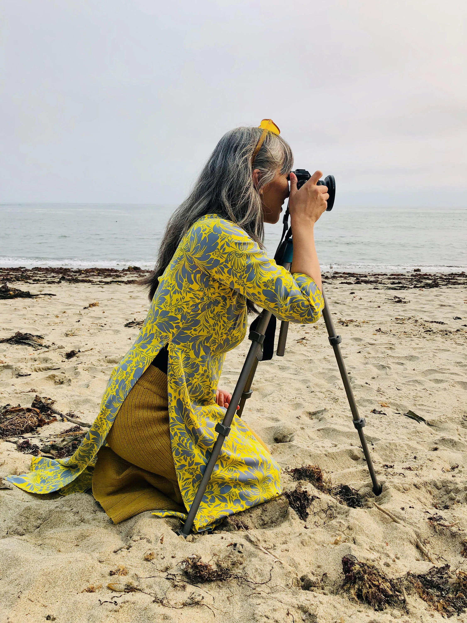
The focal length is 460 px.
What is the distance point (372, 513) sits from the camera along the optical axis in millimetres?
2248

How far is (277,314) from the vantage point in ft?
6.21

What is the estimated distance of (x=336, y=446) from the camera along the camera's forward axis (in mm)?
3016

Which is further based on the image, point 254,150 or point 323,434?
point 323,434

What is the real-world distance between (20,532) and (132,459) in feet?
1.82

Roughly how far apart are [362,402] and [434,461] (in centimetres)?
98

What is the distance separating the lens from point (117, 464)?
2248mm

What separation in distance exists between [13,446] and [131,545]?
1360 millimetres

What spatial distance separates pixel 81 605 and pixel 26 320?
5225 mm

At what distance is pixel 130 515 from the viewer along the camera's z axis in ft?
6.82

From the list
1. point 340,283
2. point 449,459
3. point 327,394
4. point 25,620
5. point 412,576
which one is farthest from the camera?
point 340,283

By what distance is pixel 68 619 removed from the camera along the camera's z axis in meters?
1.47

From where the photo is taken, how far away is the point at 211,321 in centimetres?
208

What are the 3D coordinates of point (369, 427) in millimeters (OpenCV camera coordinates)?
(968, 829, 3295)

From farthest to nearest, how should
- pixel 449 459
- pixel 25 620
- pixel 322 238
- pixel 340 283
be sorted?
1. pixel 322 238
2. pixel 340 283
3. pixel 449 459
4. pixel 25 620

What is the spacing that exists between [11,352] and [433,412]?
394cm

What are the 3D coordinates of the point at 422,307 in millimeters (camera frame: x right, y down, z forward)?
(3102, -66, 7594)

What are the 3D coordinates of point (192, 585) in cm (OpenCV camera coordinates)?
(-15, 99, 167)

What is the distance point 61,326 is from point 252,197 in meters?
4.61

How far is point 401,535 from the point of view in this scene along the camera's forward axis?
2.09m

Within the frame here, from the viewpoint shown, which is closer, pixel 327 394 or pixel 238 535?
pixel 238 535

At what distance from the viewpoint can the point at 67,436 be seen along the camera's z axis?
3037 mm

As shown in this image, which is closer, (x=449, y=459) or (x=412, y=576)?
(x=412, y=576)
